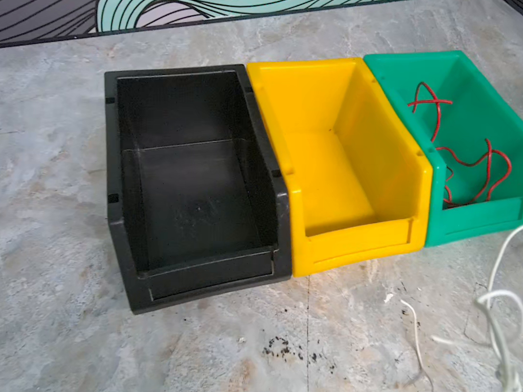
[request] I need to know which of the black plastic bin @ (x=199, y=278) and the spot at (x=498, y=18) is farther from the camera.
Options: the spot at (x=498, y=18) | the black plastic bin @ (x=199, y=278)
[reply] the spot at (x=498, y=18)
[request] Which sits closer to the camera, the spot at (x=37, y=336) or the spot at (x=510, y=162), in this frame?
Options: the spot at (x=37, y=336) | the spot at (x=510, y=162)
[reply] the spot at (x=37, y=336)
[request] What's the straight distance from the spot at (x=491, y=153) over to the black plastic bin @ (x=199, y=278)?
Options: 0.300 meters | 0.573 meters
[reply] 0.300 meters
[request] Quick one: depth of the yellow plastic bin @ (x=359, y=242)?
Options: 0.088 meters | 0.151 meters | 0.260 meters
[reply] 0.260 meters
[request] Could you estimate how far the spot at (x=186, y=241) is from the camera?
Options: 0.284 meters | 0.436 meters
[reply] 0.284 meters
[request] How far does the camera sit from the spot at (x=491, y=153)?
Options: 0.696 meters | 0.321 meters
[reply] 0.321 meters
